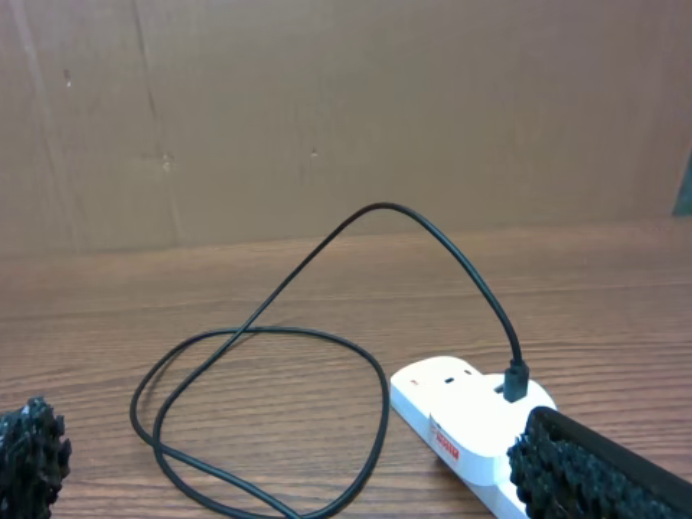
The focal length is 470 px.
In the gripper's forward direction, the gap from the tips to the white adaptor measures 14 cm.
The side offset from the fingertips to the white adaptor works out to 9 cm right.
